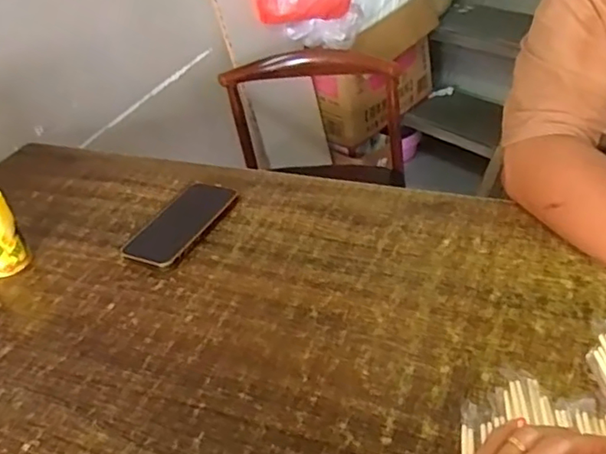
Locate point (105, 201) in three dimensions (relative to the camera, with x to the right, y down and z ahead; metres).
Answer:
(-0.244, -0.033, 0.752)

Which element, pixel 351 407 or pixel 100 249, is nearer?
pixel 351 407

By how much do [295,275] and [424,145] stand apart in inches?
58.05

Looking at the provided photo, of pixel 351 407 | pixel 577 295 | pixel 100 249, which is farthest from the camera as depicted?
pixel 100 249

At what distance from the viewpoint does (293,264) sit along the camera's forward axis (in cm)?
61.2

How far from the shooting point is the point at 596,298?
0.51 m

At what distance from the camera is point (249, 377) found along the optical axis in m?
0.50

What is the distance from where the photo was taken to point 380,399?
46.7cm

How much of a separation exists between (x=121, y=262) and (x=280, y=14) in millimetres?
953

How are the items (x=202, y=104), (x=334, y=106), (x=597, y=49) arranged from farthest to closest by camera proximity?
(x=334, y=106) → (x=202, y=104) → (x=597, y=49)

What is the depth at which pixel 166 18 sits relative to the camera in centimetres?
136.5

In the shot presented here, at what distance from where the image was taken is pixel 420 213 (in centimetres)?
64.7

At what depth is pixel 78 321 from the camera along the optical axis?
22.94 inches

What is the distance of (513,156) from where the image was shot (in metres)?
0.61

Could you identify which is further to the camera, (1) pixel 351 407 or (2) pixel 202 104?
(2) pixel 202 104

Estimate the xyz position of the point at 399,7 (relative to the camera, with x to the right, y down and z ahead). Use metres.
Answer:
(0.273, -0.617, 1.612)

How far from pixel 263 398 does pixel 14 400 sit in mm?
215

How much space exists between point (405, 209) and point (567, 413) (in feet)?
0.94

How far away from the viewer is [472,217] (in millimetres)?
626

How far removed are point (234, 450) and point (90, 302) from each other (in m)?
0.24

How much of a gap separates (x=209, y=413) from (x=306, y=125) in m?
1.24

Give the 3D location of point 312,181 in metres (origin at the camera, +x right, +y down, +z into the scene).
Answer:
(0.014, -0.057, 0.725)

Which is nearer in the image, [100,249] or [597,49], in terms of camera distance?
[597,49]
